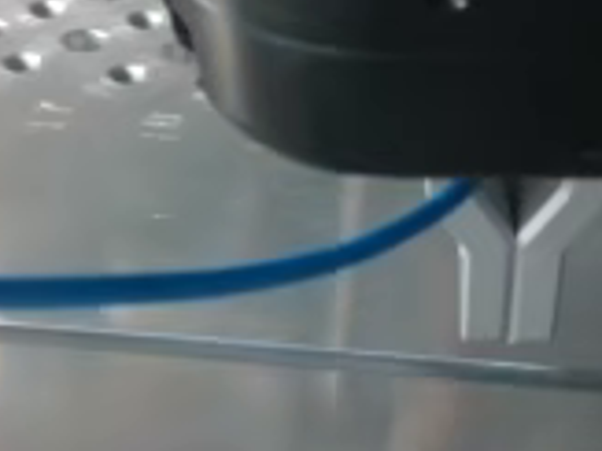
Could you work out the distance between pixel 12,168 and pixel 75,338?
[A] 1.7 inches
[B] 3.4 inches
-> [A] 1.7 inches
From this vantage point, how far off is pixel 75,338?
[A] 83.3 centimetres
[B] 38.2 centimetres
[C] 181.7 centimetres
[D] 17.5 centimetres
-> [D] 17.5 centimetres
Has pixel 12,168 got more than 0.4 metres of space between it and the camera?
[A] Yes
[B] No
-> [B] No
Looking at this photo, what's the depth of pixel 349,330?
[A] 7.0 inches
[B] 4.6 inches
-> [A] 7.0 inches
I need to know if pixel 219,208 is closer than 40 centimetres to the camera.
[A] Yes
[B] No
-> [A] Yes
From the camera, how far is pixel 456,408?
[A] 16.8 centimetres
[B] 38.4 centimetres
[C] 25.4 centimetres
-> [A] 16.8 centimetres
